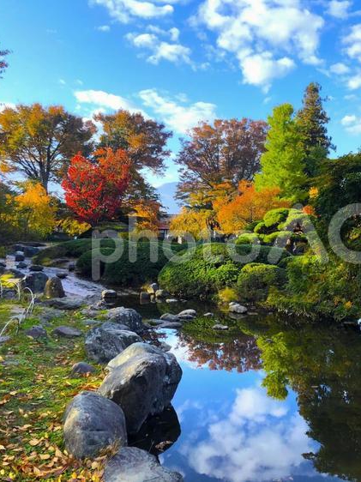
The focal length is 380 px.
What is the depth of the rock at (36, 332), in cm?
619.5
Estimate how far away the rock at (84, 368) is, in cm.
496.9
